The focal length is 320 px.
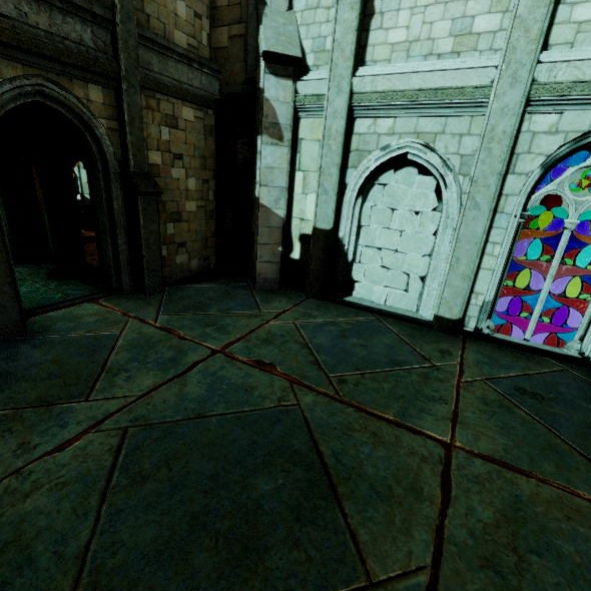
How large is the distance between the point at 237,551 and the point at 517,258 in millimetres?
7632

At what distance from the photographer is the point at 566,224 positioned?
21.3ft

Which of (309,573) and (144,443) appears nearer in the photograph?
(309,573)

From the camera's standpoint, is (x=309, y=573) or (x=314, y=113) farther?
(x=314, y=113)

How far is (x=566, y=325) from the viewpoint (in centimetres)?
716

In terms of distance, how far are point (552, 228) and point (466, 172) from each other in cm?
211

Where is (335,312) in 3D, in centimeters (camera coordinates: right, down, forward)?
(102, 44, 837)

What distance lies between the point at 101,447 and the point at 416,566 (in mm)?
3550

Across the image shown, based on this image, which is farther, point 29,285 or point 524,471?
point 29,285

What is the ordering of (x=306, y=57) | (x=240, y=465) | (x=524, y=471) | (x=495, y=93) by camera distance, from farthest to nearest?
1. (x=306, y=57)
2. (x=495, y=93)
3. (x=524, y=471)
4. (x=240, y=465)

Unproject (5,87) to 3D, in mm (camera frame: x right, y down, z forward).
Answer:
(-4956, -3546, 5419)

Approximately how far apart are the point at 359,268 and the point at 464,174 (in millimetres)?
3293

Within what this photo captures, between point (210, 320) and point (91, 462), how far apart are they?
399 centimetres

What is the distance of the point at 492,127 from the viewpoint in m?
6.29

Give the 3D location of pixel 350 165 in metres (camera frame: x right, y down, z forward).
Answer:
(1.35, -3.23, 8.07)

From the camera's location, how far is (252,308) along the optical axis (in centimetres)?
816

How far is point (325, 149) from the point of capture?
26.0ft

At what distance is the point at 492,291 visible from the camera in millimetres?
7301

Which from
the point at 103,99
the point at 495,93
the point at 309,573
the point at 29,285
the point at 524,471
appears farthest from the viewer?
the point at 29,285

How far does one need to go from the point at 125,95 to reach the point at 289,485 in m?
8.12

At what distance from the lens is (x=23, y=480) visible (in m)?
3.25

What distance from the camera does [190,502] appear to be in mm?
3204

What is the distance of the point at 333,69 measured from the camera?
7.37 meters
